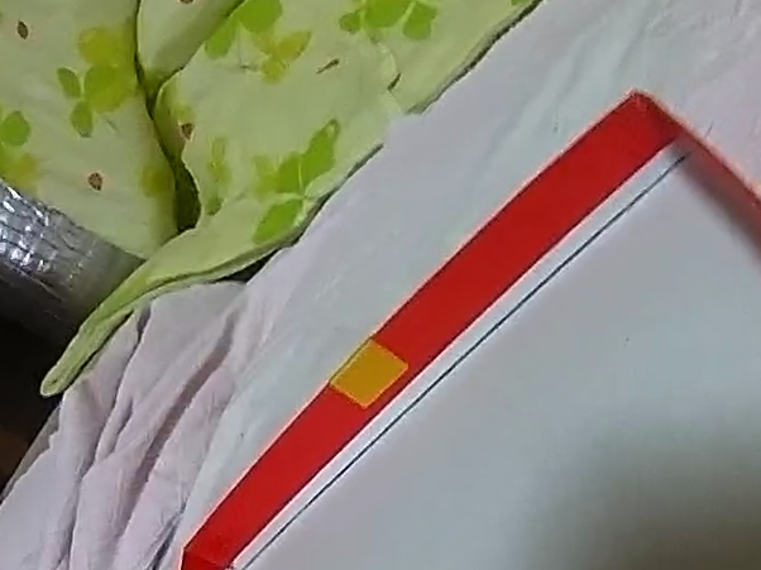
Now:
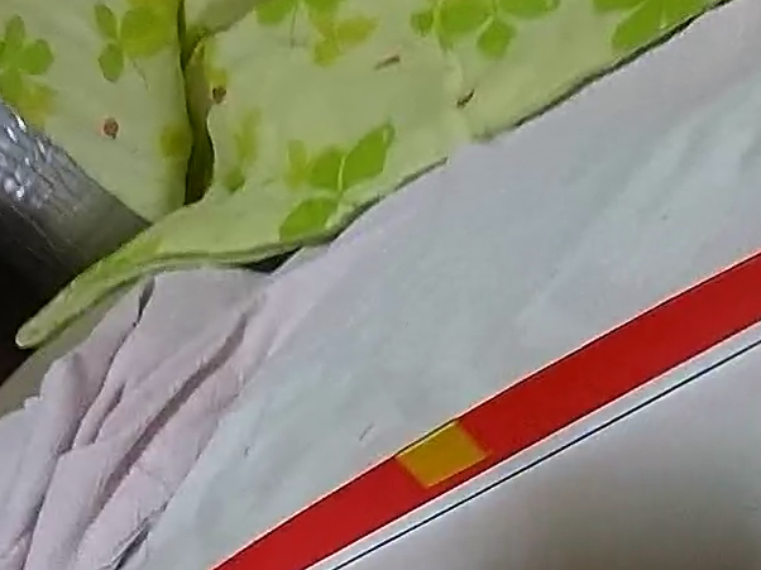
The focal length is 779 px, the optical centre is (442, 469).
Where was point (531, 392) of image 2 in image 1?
[430, 296]
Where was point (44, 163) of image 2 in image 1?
[44, 228]
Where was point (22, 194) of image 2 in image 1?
[28, 260]
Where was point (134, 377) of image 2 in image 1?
[140, 392]
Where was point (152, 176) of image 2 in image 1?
[141, 218]
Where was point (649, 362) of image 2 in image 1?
[528, 245]
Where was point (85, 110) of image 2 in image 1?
[69, 169]
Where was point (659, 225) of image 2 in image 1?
[552, 139]
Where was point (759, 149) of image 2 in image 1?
[632, 49]
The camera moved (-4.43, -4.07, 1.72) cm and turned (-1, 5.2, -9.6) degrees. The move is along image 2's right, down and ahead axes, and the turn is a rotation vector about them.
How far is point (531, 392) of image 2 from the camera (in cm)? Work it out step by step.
Match in image 1: (430, 296)
Lens distortion: small
Corrected for the turn = (430, 296) rotated by (1, -5.2, 9.6) degrees = (390, 276)
Shift in x = 390 - 531 = -141 px
Pixels from centre = 390 - 442 = -52 px
Depth = (focal length × move right - pixels from centre × move ahead) / shift = (779 × (-4.43) - (-52) × 1.72) / (-141) = (-3450.97 - (-89.44)) / (-141) = -3361.53 / (-141) = 23.8 cm
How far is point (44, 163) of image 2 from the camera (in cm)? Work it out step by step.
Match in image 1: (44, 228)
Lens distortion: too large to triangulate
Estimated depth ≈ 78.8 cm
